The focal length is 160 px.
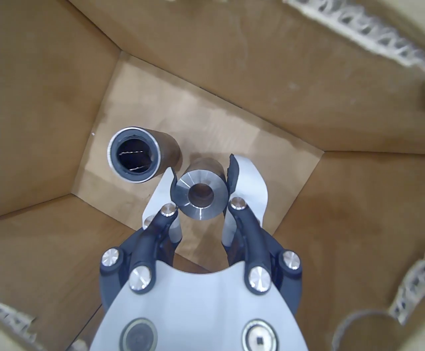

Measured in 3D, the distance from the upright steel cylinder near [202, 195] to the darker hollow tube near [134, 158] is 8.7 centimetres.
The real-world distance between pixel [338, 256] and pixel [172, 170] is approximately 13.8 centimetres.
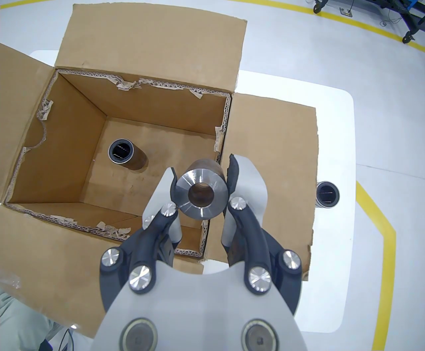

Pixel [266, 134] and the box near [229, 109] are 6.6 centimetres apart.
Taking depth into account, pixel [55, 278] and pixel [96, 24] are 38.9 centimetres apart.
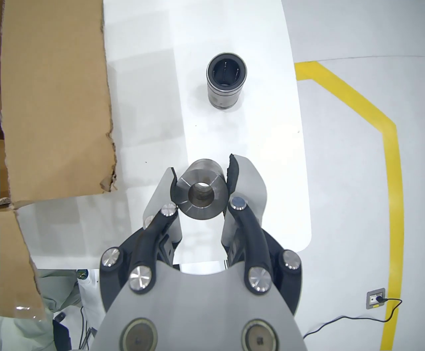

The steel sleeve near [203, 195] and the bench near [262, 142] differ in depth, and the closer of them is the steel sleeve.
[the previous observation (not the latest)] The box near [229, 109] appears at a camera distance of 23.3 centimetres.
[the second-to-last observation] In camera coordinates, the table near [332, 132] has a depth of 39.3 centimetres.
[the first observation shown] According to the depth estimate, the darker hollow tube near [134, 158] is 15.3 centimetres from the camera.
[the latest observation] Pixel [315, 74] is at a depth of 80.5 centimetres.
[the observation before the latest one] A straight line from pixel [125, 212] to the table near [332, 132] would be 54.4 centimetres long.
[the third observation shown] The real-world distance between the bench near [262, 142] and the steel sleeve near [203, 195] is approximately 19.5 centimetres.
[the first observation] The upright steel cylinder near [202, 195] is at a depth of 10.6 centimetres.
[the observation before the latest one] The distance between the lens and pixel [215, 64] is 23.5 centimetres.
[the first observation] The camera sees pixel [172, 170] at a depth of 11.2 centimetres.
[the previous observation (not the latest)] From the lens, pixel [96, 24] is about 24.4 centimetres away.
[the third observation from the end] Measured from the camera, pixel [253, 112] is 18.1 centimetres away.
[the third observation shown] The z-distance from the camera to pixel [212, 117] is 27.0 centimetres.
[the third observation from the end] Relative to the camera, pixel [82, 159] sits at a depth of 22.0 centimetres.
